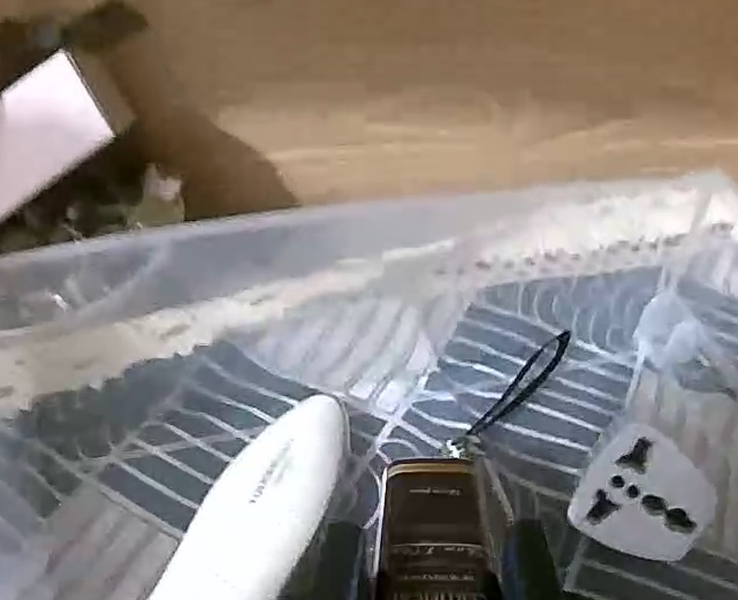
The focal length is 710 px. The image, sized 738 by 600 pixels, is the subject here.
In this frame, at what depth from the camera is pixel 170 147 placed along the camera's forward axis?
0.966 feet

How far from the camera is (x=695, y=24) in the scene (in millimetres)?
307

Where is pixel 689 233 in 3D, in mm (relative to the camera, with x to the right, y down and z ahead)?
(121, -27, 249)

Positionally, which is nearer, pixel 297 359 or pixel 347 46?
pixel 297 359

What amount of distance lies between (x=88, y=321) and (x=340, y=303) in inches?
3.56

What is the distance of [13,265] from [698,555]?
0.222 meters

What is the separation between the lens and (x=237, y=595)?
154mm

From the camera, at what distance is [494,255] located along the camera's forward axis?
11.10 inches

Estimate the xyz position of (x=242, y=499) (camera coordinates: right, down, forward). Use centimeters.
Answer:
(-3.4, 5.1, 17.8)

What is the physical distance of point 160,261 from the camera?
19.8cm

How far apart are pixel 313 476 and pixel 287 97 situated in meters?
0.172

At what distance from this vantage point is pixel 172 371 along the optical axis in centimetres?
23.2

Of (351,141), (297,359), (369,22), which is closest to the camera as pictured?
(297,359)

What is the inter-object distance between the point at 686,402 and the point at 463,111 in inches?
6.47

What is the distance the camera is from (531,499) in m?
0.212

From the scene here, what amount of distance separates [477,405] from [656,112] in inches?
7.94

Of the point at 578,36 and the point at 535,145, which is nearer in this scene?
the point at 578,36

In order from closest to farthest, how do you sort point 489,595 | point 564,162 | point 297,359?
point 489,595 < point 297,359 < point 564,162

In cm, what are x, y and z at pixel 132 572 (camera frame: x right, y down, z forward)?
(-7.0, 7.7, 18.6)

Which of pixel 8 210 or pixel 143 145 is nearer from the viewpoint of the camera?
pixel 8 210

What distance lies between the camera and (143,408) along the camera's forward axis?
22.9cm

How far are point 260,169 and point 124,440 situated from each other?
0.465 ft

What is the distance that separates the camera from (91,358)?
0.215 meters
